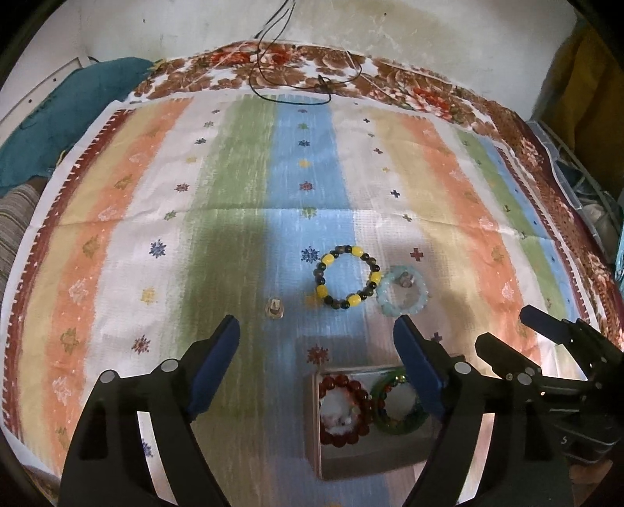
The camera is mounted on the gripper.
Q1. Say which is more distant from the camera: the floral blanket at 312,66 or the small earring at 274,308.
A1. The floral blanket lies farther out.

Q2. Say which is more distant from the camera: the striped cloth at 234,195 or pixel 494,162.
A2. Pixel 494,162 lies farther out.

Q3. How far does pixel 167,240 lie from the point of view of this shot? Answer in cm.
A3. Around 25.9 centimeters.

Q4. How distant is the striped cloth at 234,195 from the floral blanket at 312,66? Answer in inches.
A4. Somewhere around 23.7 inches.

